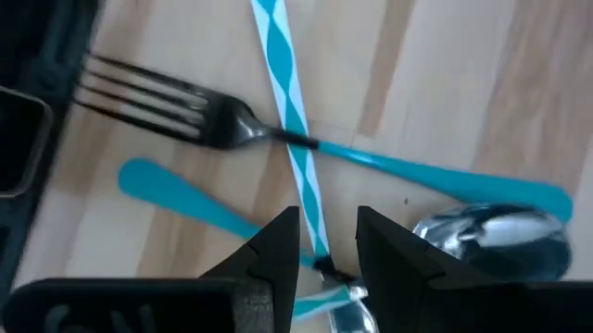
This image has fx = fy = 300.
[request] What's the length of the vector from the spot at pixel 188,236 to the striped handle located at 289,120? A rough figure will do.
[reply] 0.07 m
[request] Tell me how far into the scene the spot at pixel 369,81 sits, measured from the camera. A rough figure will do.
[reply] 0.13 m
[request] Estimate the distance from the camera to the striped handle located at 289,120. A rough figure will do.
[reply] 0.13 m
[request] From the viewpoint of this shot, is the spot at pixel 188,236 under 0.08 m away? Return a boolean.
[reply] false
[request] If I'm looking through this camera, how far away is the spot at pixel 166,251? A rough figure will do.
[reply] 0.14 m
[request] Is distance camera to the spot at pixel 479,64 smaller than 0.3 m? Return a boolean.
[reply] true
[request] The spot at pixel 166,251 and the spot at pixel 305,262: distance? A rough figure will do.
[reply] 0.06 m
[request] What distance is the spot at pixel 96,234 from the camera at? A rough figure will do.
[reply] 0.14 m
